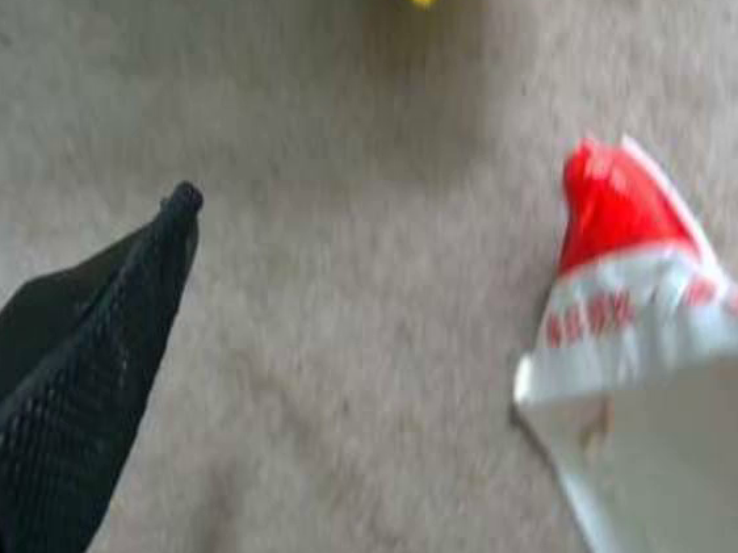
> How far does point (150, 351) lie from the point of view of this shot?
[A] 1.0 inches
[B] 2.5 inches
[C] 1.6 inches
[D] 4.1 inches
D
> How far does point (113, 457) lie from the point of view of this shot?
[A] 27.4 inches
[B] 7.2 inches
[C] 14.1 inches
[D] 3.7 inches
D
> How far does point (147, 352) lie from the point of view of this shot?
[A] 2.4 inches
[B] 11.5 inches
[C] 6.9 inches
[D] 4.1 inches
D
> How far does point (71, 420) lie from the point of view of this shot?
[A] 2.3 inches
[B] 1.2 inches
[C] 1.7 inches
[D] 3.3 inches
D
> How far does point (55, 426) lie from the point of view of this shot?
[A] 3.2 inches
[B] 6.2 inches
A
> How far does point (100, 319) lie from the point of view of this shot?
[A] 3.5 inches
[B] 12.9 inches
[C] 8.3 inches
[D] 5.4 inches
A
